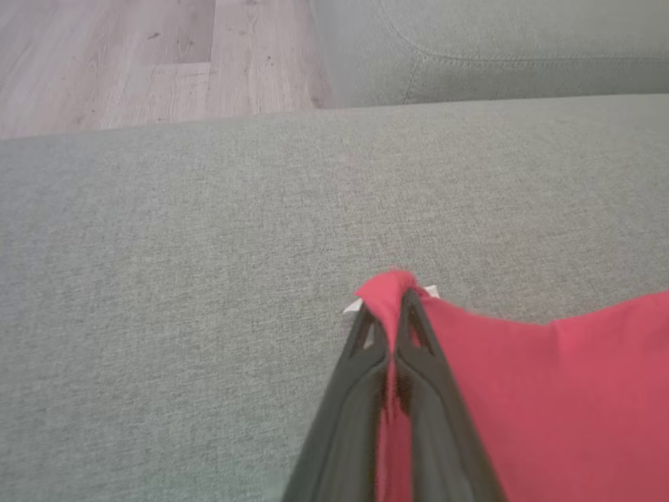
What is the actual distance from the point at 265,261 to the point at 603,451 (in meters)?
0.165

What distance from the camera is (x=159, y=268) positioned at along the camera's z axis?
0.621 ft

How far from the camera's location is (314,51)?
101.4cm

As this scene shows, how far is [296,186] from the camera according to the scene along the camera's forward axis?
0.722ft

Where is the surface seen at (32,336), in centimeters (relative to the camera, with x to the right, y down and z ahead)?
(-12.8, 3.7, 17.3)

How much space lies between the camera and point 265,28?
108.2cm

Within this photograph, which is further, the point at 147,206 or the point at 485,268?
the point at 147,206

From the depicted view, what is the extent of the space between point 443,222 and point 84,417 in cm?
17.7

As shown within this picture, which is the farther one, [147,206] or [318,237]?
[147,206]

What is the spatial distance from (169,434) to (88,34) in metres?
1.252

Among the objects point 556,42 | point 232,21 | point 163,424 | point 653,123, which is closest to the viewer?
point 163,424

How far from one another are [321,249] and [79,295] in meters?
0.110

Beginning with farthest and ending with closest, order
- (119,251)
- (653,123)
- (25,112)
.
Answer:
(25,112) > (653,123) > (119,251)

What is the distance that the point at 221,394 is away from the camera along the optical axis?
5.95 inches

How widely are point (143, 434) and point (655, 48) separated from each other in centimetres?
61.2

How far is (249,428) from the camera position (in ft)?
0.468

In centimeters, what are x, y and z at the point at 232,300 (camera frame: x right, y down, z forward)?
(-4.5, 2.2, 17.6)

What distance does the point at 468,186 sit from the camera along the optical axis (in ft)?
0.698

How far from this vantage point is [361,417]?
0.214 feet

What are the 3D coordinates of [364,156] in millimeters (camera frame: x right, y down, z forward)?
(19, -59, 236)

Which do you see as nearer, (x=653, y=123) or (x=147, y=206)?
(x=147, y=206)

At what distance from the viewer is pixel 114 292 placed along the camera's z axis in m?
0.183

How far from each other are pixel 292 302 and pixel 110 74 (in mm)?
1025
